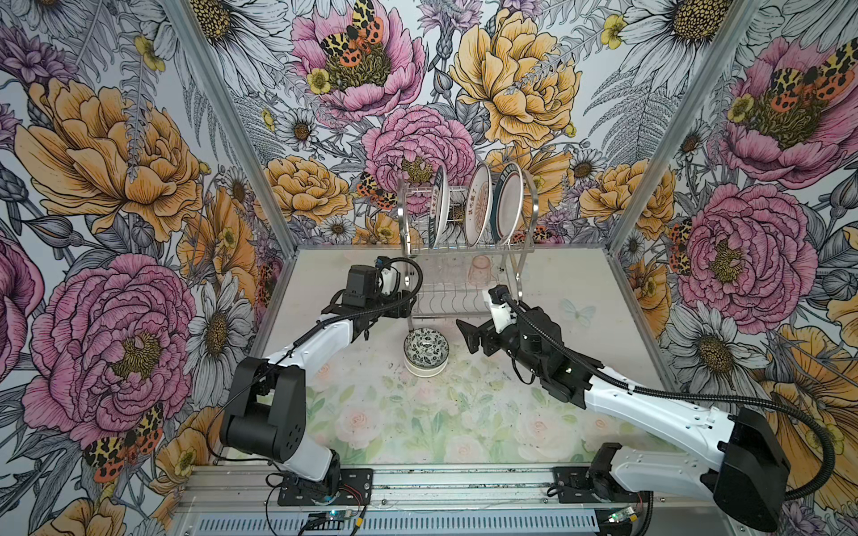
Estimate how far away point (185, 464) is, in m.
0.754
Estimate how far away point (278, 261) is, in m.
1.214
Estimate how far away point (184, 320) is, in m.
0.758
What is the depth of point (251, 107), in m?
0.906
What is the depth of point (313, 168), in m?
1.045
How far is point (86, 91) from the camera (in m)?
0.549
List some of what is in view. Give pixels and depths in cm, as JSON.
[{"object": "pink patterned bowl", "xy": [425, 347], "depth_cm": 92.4}, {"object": "cream white bowl", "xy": [434, 371], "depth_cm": 86.1}, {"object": "pink drinking glass", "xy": [478, 270], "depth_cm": 103.1}, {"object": "aluminium front rail", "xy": [396, 486], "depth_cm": 76.6}]
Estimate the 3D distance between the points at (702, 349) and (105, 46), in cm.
140.6
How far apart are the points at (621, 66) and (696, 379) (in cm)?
82.5
